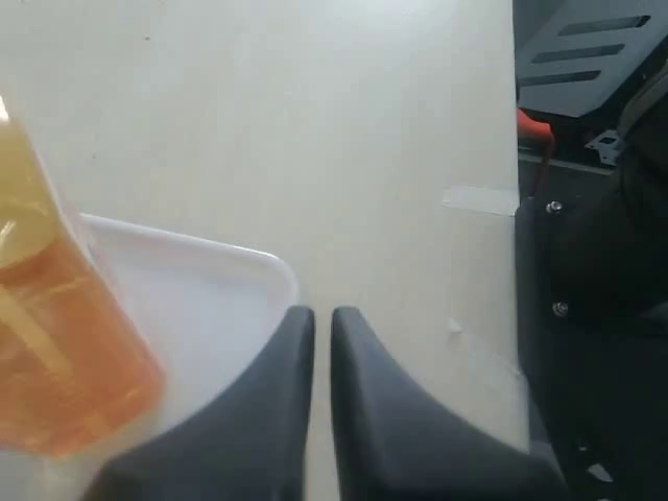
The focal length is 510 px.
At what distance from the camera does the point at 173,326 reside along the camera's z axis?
1.028 feet

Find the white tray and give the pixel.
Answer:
(199, 292)

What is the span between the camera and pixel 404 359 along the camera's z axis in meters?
0.31

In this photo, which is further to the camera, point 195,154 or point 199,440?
point 195,154

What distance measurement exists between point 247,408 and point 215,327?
245 mm

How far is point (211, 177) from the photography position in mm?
365

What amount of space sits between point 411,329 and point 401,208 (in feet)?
0.29

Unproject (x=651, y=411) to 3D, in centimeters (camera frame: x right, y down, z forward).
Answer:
(18.4, 10.6, 29.9)

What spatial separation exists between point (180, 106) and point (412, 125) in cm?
17.9

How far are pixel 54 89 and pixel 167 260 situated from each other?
0.578 ft

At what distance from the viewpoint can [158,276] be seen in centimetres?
32.8

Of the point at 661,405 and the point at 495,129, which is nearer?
the point at 661,405

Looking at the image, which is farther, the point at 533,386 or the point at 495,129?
the point at 495,129

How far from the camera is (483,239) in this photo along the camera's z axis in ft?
1.16

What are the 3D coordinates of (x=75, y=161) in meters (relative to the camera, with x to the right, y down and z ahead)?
(-0.181, -0.047, 0.366)

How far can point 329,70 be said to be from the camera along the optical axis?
420 millimetres

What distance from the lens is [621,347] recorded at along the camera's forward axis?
0.32 metres

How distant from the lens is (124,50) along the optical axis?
417mm
